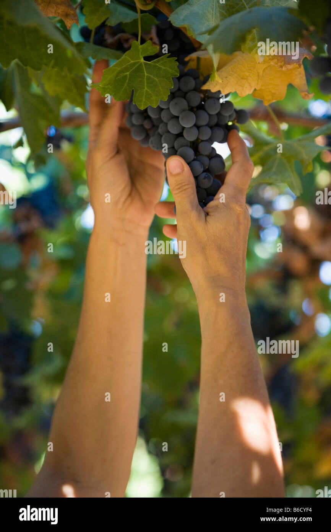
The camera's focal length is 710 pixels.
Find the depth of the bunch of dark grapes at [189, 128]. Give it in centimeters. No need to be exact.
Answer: That's 70 centimeters.
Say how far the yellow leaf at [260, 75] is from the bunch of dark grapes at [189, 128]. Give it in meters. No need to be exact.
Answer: Estimated: 0.08 meters.
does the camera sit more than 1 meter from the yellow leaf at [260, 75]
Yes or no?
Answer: No.
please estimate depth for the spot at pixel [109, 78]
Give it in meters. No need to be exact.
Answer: The spot at pixel [109, 78] sits about 0.68 meters away.
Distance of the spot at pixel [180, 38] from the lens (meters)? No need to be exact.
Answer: 0.74 meters from the camera.
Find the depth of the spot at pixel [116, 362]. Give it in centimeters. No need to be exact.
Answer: Roughly 85 centimeters.
